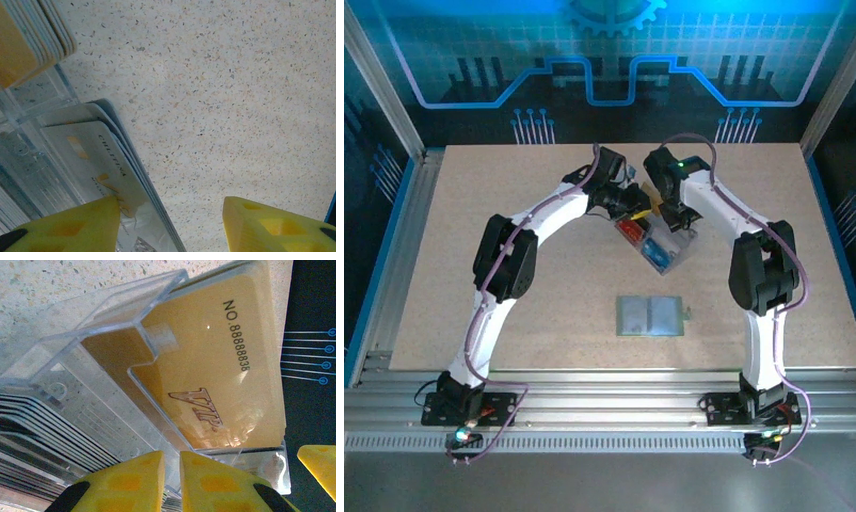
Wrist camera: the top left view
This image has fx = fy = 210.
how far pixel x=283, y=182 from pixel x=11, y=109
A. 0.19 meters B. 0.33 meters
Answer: B.
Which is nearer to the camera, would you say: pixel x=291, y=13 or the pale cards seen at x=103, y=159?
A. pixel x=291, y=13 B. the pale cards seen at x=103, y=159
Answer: B.
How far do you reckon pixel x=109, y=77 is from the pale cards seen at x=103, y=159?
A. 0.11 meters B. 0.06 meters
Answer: A.
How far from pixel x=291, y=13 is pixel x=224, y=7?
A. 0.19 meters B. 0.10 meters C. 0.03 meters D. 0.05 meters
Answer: B.
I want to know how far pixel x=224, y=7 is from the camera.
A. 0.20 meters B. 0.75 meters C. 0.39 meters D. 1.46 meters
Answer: A.
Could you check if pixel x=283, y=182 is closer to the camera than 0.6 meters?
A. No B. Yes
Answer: B.
